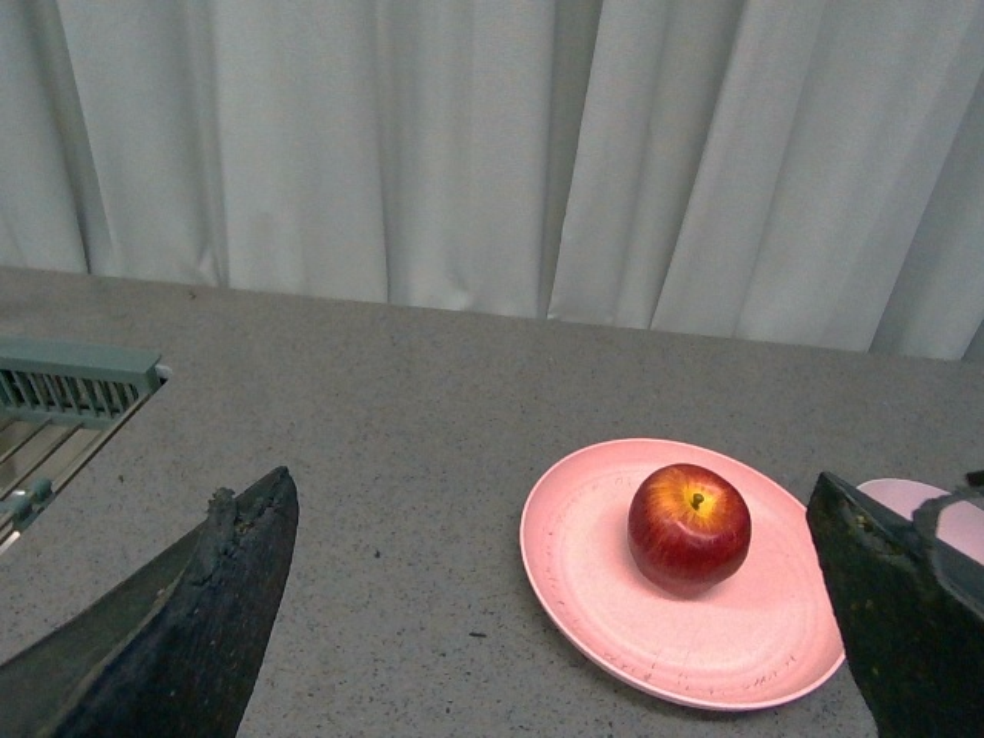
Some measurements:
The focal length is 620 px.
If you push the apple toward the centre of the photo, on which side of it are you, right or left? right
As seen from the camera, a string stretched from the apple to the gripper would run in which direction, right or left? left
